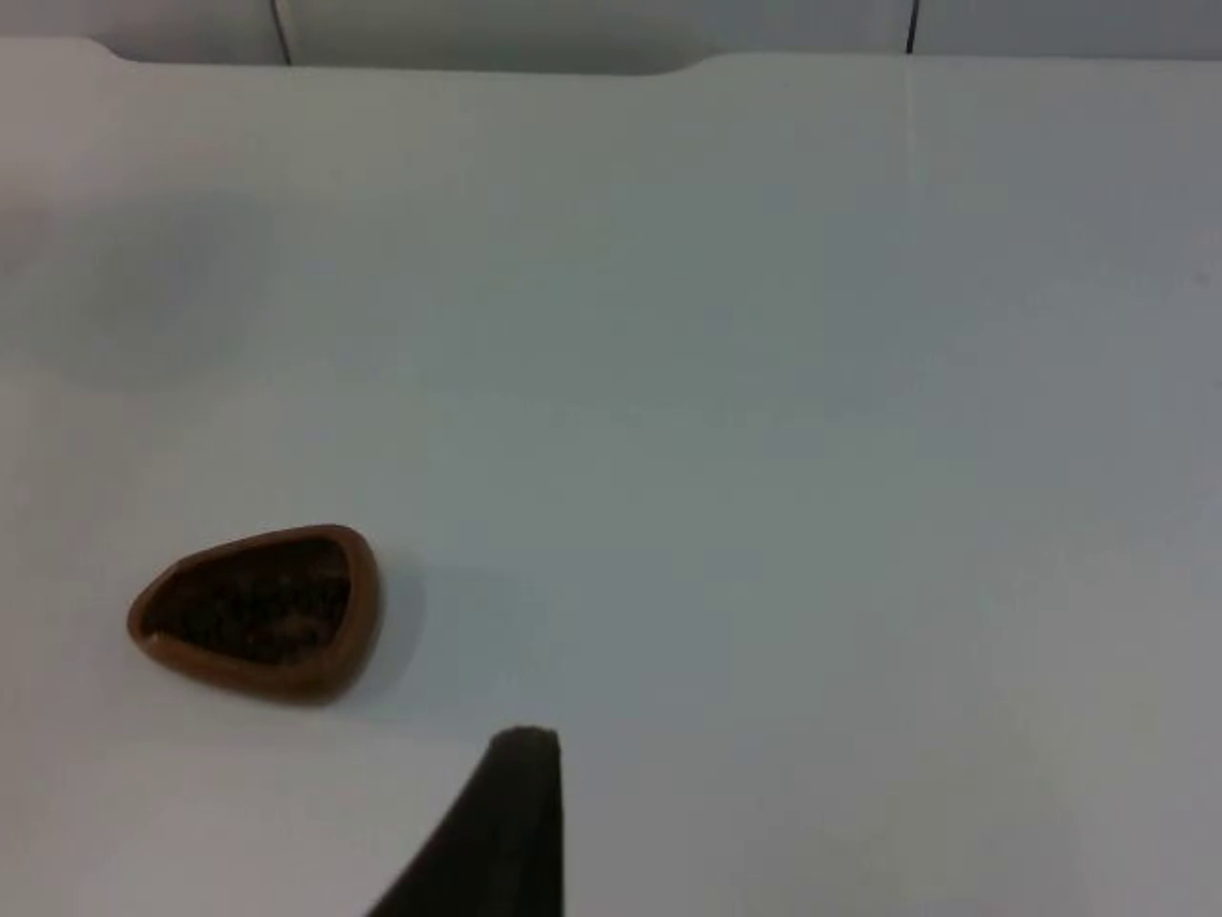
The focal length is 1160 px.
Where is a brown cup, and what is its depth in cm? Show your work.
Location: (270, 612)
Endpoints: (130, 612), (377, 612)
Size in pixels = 377 − 130 = 247 px
Actual size ≈ 9.6 cm
Distance = focal length × actual size ÷ size in pixels = 1160 × 9.6 ÷ 247 = 45.1 cm
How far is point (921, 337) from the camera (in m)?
0.56
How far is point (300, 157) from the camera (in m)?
0.68
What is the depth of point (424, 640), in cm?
45.8
